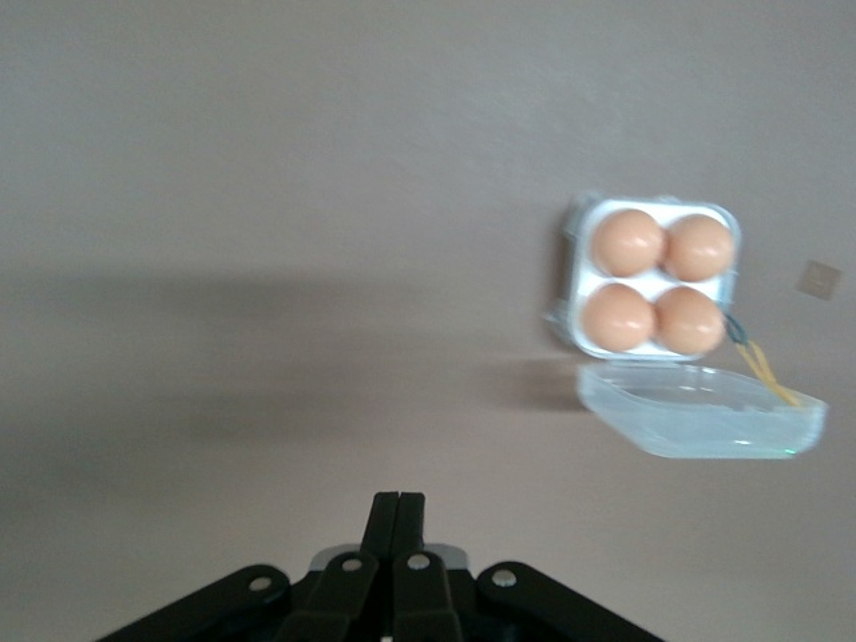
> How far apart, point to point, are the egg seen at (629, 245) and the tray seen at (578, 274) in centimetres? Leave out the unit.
3.8
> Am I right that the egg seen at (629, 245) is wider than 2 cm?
Yes
